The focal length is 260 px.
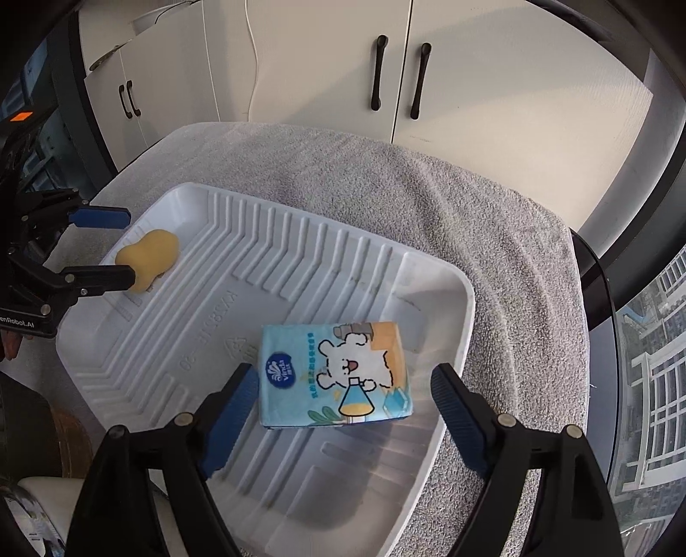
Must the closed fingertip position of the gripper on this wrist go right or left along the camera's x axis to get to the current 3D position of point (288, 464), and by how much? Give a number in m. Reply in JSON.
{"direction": "left", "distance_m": 0.031}

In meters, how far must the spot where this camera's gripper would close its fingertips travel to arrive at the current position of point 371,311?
0.055

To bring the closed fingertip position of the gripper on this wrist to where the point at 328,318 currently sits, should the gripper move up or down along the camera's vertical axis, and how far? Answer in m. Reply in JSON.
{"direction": "up", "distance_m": 0.023}

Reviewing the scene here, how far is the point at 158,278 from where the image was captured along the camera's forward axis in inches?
7.08

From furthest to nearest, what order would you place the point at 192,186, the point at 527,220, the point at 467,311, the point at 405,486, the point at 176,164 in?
1. the point at 176,164
2. the point at 527,220
3. the point at 192,186
4. the point at 467,311
5. the point at 405,486

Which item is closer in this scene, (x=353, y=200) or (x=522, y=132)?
(x=353, y=200)

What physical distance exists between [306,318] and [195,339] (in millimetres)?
78

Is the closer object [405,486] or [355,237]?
[405,486]

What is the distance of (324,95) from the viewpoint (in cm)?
33.9

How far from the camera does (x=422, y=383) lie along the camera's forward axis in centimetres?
13.7

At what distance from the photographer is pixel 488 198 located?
251 mm

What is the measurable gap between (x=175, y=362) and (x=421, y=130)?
1.407 ft

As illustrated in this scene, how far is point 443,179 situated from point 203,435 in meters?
0.311

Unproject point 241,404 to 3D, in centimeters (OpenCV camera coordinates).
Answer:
(-4.0, 4.2, 9.1)

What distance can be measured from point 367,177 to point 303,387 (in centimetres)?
22.3

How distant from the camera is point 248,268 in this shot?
0.188 meters

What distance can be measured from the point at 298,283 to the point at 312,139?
9.10 inches

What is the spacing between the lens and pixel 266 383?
0.388 feet

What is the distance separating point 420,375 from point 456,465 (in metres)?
0.063

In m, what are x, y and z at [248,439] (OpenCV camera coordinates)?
(-0.054, 0.081, 0.127)

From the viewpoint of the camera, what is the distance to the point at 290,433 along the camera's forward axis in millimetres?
131

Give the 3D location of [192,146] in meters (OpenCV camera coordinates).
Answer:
(-0.235, -0.235, 0.308)

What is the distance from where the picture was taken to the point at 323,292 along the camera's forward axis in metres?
0.180

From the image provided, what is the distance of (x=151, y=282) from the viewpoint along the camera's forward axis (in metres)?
0.167

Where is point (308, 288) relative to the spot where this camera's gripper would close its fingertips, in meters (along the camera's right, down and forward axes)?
(-0.026, -0.043, 0.051)

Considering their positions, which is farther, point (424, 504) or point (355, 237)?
point (355, 237)

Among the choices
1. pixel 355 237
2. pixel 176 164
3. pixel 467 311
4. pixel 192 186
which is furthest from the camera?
pixel 176 164
